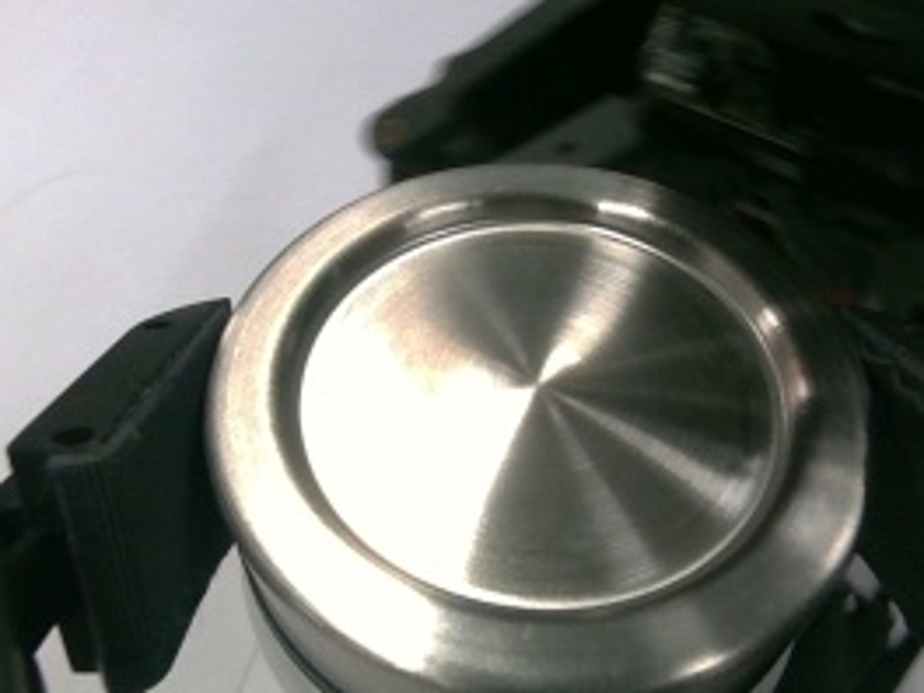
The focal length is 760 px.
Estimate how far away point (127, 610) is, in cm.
7.6
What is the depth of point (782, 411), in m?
0.08
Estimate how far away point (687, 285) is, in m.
0.09
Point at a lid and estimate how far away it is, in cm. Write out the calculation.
Location: (537, 404)
Opposite edges: (215, 463), (859, 463)
Span in the image = 859 - 215 = 644 px
Real span ≈ 6.6 cm
Distance from the camera = focal length · real span / span in the image = 760 · 6.6 / 644 = 7.8 cm
